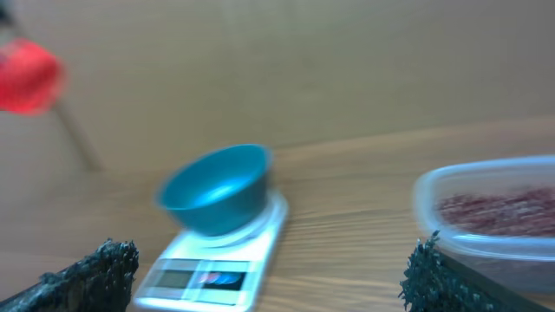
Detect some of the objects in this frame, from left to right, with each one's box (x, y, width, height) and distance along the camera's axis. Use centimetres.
1. white digital kitchen scale: [133, 190, 155, 122], 35.3 cm
2. teal bowl: [157, 144, 114, 93], 47.5 cm
3. clear plastic container: [413, 155, 142, 137], 21.4 cm

